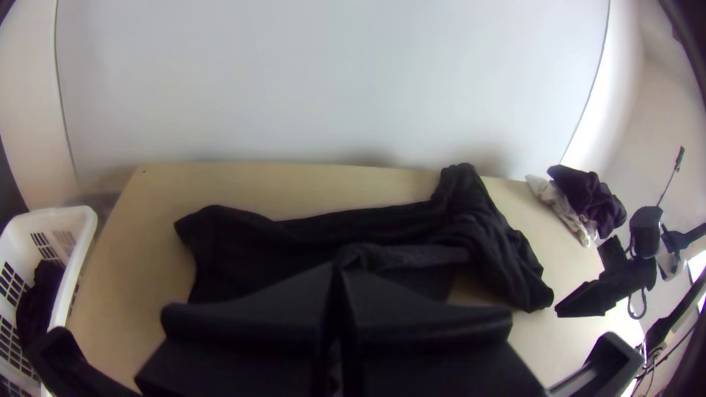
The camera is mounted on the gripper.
> Work out how far pixel (389, 230) is from the camera's viewpoint.
37.1 cm
> Depth ordering question: pixel (521, 333) in front of pixel (223, 31) relative to the camera? Answer yes or no.
Yes
> Camera distance of pixel (154, 327)?
20.1 cm
> Find the depth of pixel (285, 38).
42.5 cm
> What's the camera depth reading for pixel (462, 292)?
30.4 cm
> Is pixel (379, 185) more than 20 cm from where the picture was taken? Answer yes or no.
Yes
